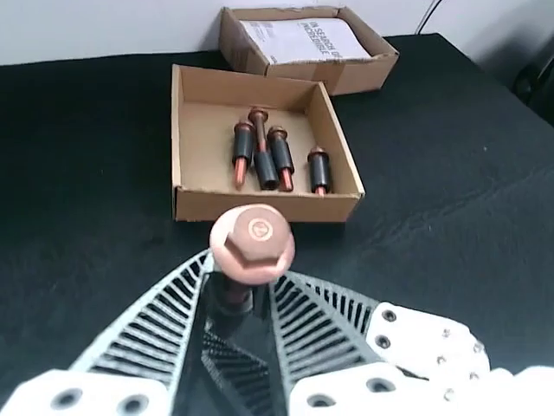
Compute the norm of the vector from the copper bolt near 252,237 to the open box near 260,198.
A straight line from the copper bolt near 252,237 to the open box near 260,198 would be 213 mm long.
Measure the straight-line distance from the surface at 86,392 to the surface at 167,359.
A straight line from the surface at 86,392 to the surface at 167,359 would be 19 mm long.
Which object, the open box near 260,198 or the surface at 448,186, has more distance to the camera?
Between the open box near 260,198 and the surface at 448,186, the one lying at greater depth is the surface at 448,186.
